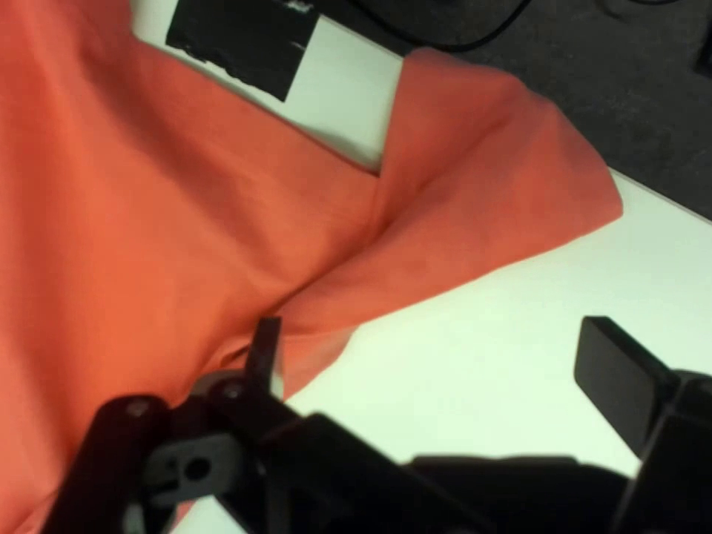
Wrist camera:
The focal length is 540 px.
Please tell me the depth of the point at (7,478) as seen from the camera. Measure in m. 0.26
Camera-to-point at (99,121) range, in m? 0.20
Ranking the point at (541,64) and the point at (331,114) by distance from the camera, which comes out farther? point at (541,64)
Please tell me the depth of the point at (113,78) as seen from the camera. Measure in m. 0.20
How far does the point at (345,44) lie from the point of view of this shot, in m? 0.21
